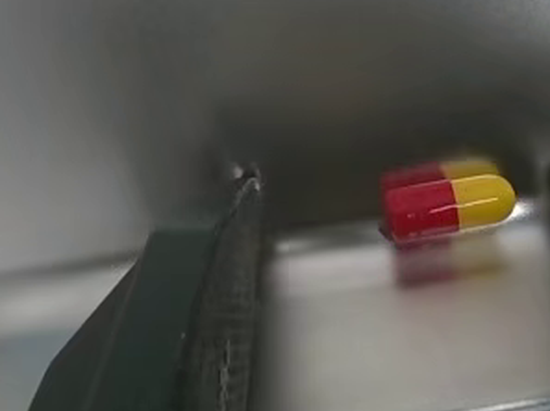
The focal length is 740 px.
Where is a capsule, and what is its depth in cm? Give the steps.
Position in the image: (441, 206)
Endpoints: (386, 216), (514, 195)
Span in pixels = √((514 - 386)² + (216 - 195)²) = 130 px
Physical span ≈ 1.8 cm
Distance = focal length · physical span / span in pixels = 740 · 1.8 / 130 = 10.2 cm
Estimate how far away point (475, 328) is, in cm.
9.6
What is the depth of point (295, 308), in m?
0.102
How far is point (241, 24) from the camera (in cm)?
9.9
